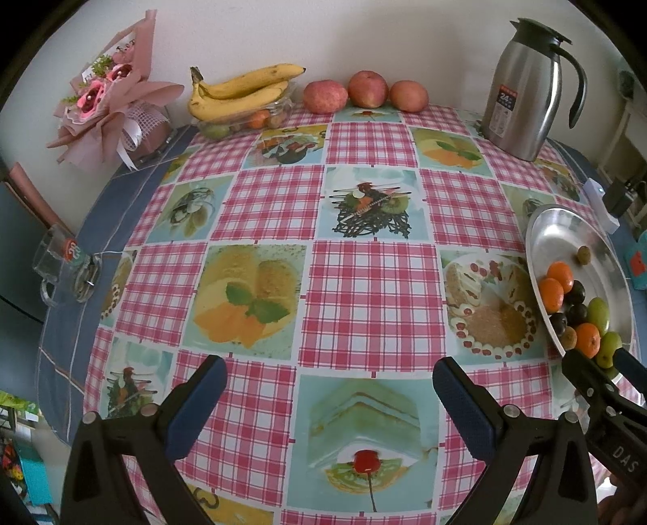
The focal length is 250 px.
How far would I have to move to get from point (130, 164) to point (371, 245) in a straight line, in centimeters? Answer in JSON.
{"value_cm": 47.3}
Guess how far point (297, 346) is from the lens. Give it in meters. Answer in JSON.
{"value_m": 0.199}
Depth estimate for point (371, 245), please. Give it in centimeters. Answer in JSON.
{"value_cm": 23.7}
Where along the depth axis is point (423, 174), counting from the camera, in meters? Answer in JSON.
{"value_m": 0.279}
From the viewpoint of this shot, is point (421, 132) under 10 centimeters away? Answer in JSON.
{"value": false}
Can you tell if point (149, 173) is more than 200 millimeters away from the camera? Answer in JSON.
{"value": true}
